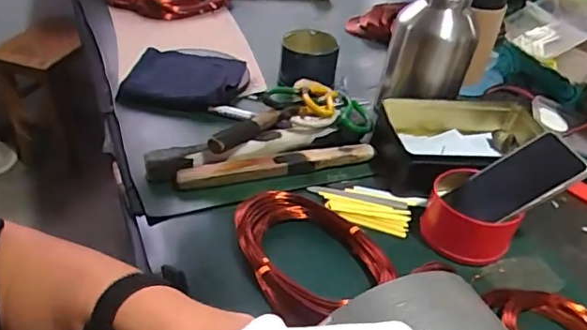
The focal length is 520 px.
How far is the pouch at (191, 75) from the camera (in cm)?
87.6
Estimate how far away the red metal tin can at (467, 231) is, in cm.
62.3
